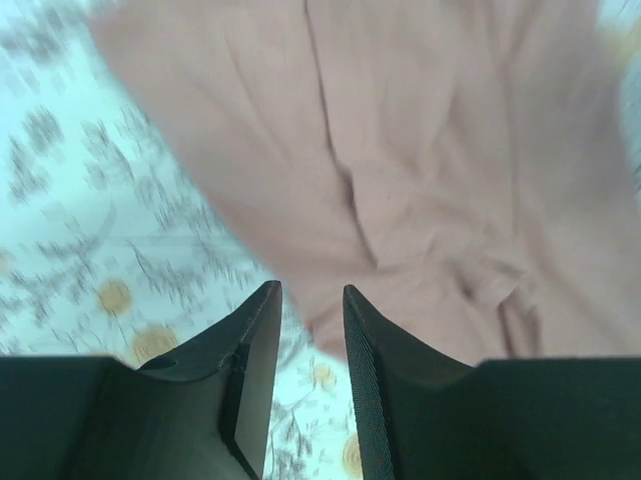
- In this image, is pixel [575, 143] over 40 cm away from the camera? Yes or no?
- No.
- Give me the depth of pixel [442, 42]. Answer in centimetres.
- 21.6 cm.
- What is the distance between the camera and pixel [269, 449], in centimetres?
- 25.4 cm.
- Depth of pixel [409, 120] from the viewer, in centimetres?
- 22.3 cm.
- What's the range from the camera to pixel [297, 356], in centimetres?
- 24.4 cm.
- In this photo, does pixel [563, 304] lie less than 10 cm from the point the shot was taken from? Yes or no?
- No.
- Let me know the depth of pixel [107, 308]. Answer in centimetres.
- 22.8 cm.
